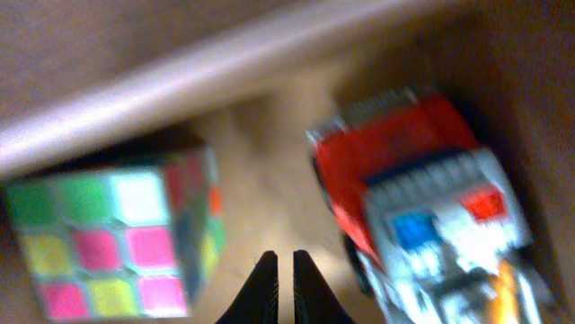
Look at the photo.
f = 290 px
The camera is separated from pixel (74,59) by 0.148 m.
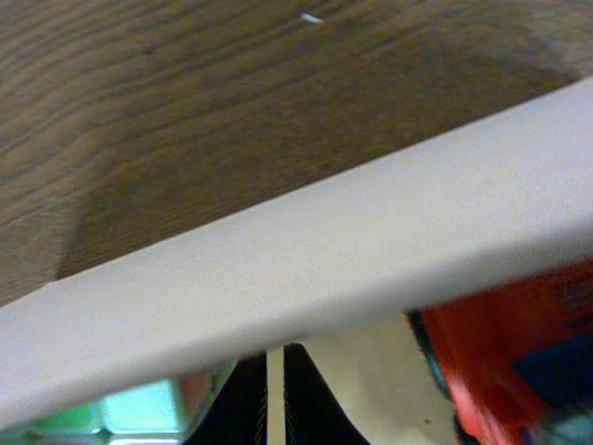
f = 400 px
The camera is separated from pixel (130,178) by 0.135 m.
